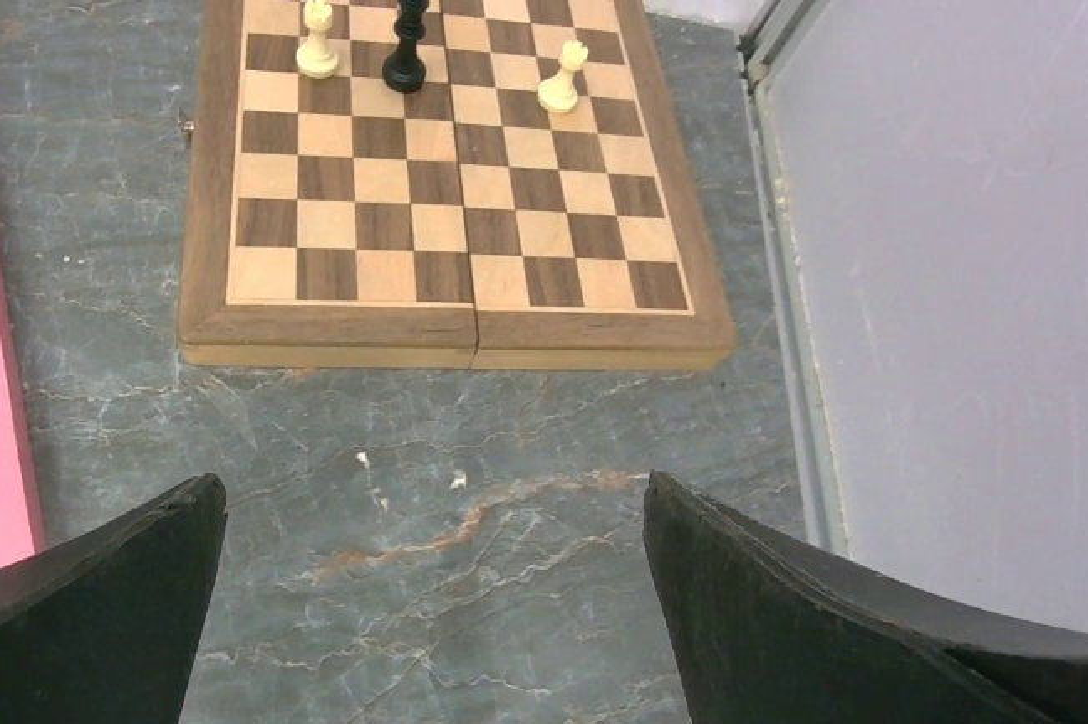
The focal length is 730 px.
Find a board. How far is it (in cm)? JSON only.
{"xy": [443, 227], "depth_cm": 38.3}
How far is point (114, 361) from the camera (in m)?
0.350
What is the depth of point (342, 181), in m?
0.385
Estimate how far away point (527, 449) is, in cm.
36.6
